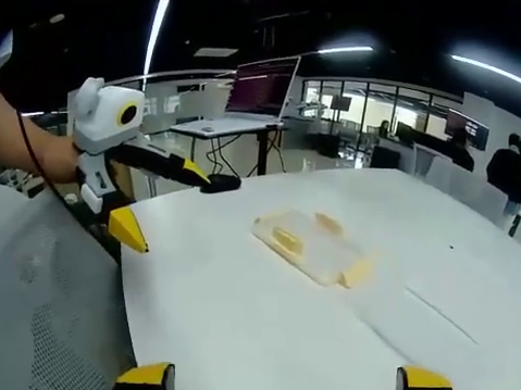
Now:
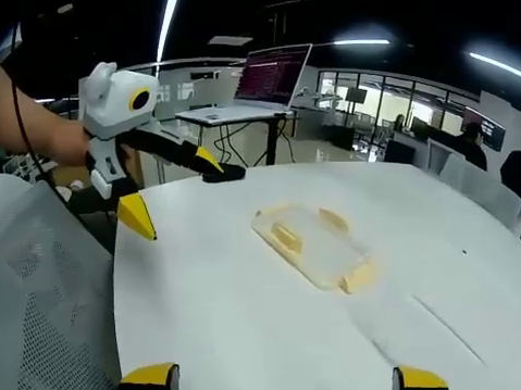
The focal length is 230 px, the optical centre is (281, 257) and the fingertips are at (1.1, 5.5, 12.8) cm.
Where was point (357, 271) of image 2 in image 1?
[355, 268]
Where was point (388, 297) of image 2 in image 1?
[384, 289]
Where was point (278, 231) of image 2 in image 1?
[279, 235]
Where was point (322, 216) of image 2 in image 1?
[318, 220]
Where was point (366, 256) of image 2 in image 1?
[361, 255]
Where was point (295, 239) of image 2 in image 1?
[295, 241]
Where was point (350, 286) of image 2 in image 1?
[349, 281]
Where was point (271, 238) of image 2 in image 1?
[272, 241]
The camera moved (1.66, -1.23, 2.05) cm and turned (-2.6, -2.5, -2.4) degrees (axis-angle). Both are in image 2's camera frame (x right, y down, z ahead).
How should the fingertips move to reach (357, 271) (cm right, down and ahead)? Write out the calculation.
In image 1: (355, 268)
Lens distortion: small
Corrected for the turn = (355, 268) rotated by (2.6, 2.5, 2.4) degrees = (366, 261)
Shift in y = 261 - 271 = -10 px
Pixels from centre = 261 - 257 = 4 px
Depth = (focal length * move down - pixels from centre * move ahead) / shift = (230 * (-1.23) - 4 * 2.05) / (-10) = (-282.9 - 8.2) / (-10) = -291.1 / (-10) = 29.1 cm
Right of the camera ≈ 10.1 cm
Down from the camera ≈ 1.8 cm
Offset = (right, down, depth) - fingertips = (10.1, 1.8, 29.1) - (1.1, 5.5, 12.8) = (9.0, -3.7, 16.3) cm
Between the fingers? no
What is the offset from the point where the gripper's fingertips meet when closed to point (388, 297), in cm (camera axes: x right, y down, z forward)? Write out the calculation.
In image 1: (384, 289)
Lens distortion: large, but it mostly cancels out here
Corrected for the turn = (384, 289) rotated by (2.6, 2.5, 2.4) degrees = (394, 284)
Shift in y = 284 - 297 = -13 px
Pixels from centre = 284 - 257 = 27 px
Depth = (focal length * move down - pixels from centre * move ahead) / shift = (230 * (-1.23) - 27 * 2.05) / (-13) = (-282.9 - 55.35) / (-13) = -338.25 / (-13) = 26.0 cm
Right of the camera ≈ 13.3 cm
Down from the camera ≈ 4.9 cm
Offset = (right, down, depth) - fingertips = (13.3, 4.9, 26.0) - (1.1, 5.5, 12.8) = (12.2, -0.6, 13.2) cm
Between the fingers? no
